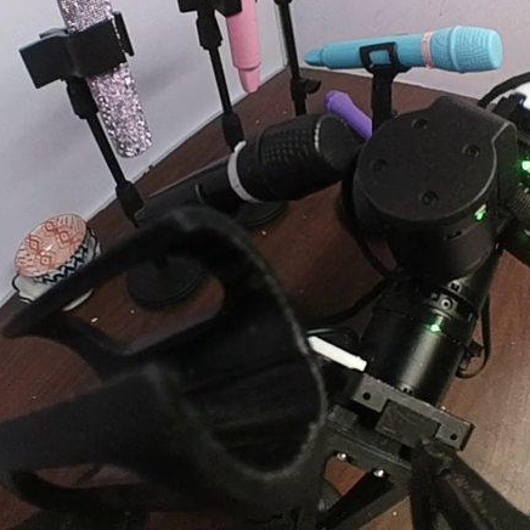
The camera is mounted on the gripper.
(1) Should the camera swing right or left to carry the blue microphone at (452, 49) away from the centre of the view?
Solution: Left.
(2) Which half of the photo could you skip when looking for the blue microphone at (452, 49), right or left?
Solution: Left.
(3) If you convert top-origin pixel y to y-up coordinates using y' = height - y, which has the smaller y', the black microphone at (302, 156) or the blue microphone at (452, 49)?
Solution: The black microphone.
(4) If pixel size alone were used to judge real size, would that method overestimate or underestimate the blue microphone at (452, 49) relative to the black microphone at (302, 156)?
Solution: Underestimate.
